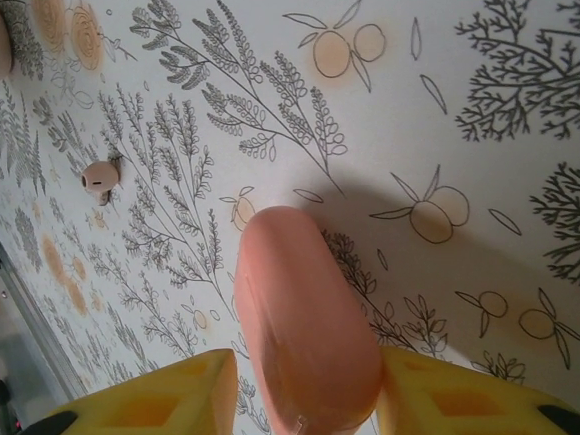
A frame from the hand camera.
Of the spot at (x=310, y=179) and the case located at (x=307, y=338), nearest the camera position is the case located at (x=307, y=338).
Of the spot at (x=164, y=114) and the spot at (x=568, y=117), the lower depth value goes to the spot at (x=568, y=117).
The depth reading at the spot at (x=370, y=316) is 0.111 m.
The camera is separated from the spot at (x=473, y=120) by 0.079 m.
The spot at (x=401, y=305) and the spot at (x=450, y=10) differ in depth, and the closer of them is the spot at (x=450, y=10).
